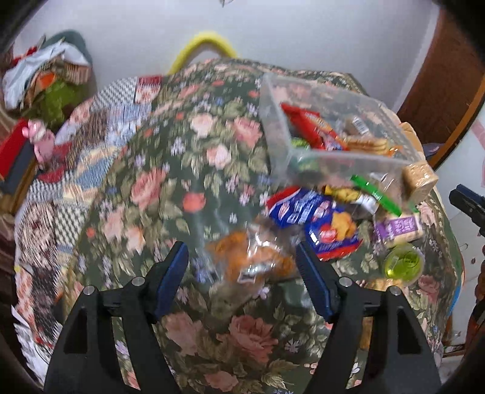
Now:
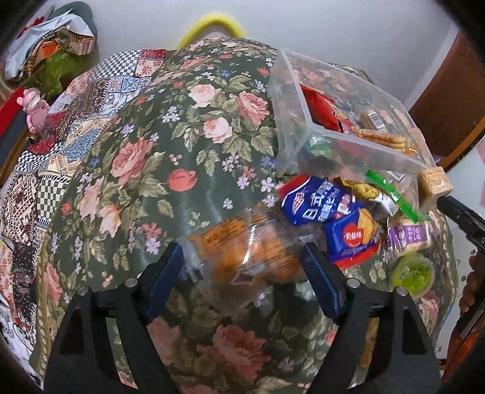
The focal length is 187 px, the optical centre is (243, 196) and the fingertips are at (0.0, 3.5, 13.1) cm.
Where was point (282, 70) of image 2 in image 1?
[268, 95]
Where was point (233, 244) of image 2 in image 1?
[237, 251]
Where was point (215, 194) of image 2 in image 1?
[221, 211]
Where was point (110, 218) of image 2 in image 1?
[135, 238]
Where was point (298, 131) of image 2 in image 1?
[284, 151]
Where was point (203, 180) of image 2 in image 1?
[211, 200]
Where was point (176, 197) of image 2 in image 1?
[191, 217]
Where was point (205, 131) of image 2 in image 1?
[208, 159]
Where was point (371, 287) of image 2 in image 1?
[363, 283]
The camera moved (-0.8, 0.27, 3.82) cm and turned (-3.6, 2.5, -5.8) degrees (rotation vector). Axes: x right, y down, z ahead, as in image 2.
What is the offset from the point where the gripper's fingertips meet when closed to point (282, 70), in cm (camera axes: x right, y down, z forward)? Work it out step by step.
Same point in image 1: (268, 95)
Lens distortion: too large to triangulate
Depth by eye ≈ 18.1 cm
Right of the camera ≈ 4.6 cm
Down from the camera ≈ -14.9 cm
Offset = (right, down, depth) - fingertips = (4.6, -14.9, 18.1) - (0.0, 3.5, 13.1) = (4.6, -18.4, 5.0) cm
Would closing now pinch that exact spot? no
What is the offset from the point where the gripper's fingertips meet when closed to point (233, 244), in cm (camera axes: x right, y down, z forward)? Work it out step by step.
Same point in image 1: (237, 251)
Lens distortion: small
Without the rotation = (237, 251) rotated by (3.6, -2.5, 5.8) degrees = (224, 237)
Shift in x = 224 - 233 = -9 px, too small to triangulate
Depth by eye ≈ 12.2 cm
Right of the camera = (x - centre x) × depth / focal length = (233 - 243) × 12.2 / 187 = -0.7 cm
Down from the camera = (y - centre y) × depth / focal length = (244 - 196) × 12.2 / 187 = 3.1 cm
Offset = (right, down, depth) - fingertips = (-0.7, 3.1, 12.2) - (0.0, 3.5, 13.1) = (-0.7, -0.4, -0.9) cm
Would closing now pinch that exact spot? yes
